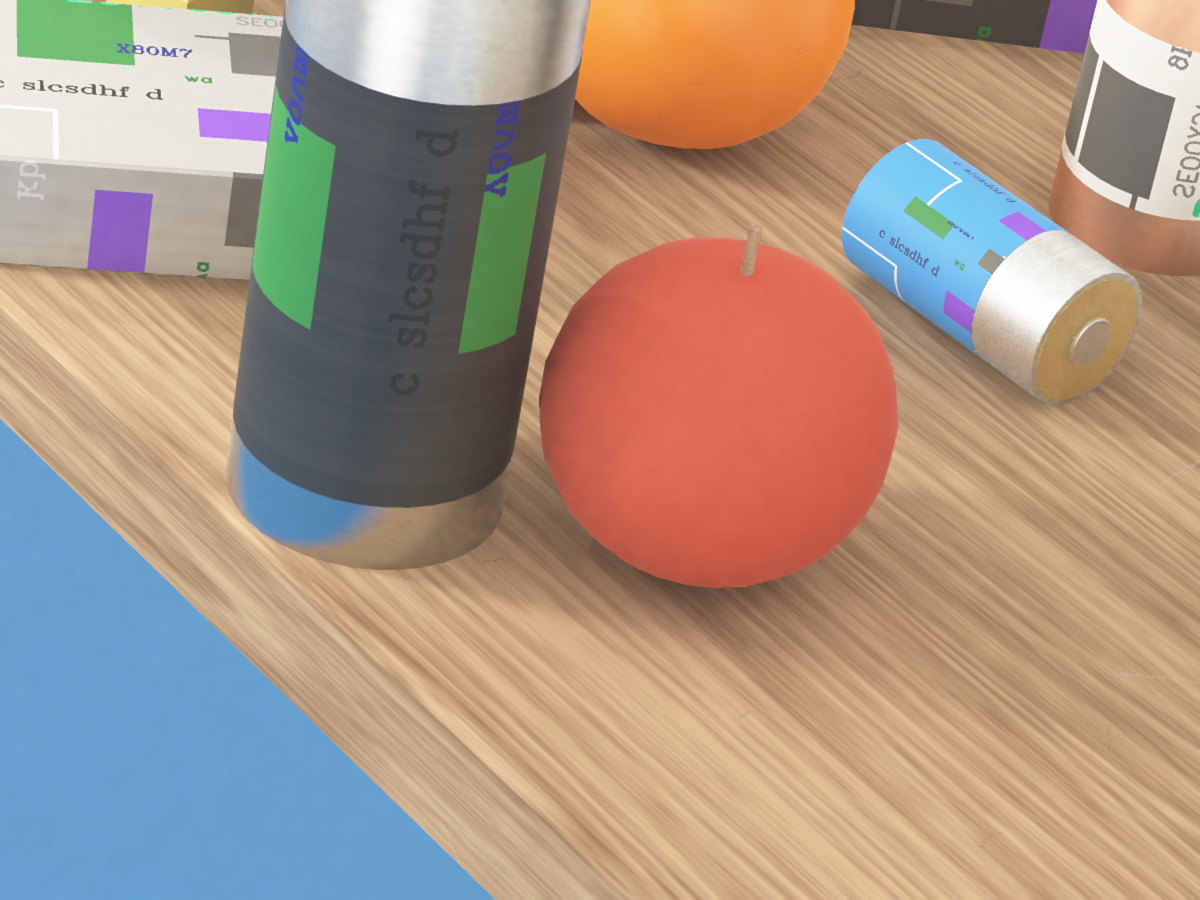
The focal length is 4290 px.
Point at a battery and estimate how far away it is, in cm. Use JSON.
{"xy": [991, 271], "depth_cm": 91.6}
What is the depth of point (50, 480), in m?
2.182
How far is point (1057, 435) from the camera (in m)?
0.916
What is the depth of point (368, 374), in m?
0.812
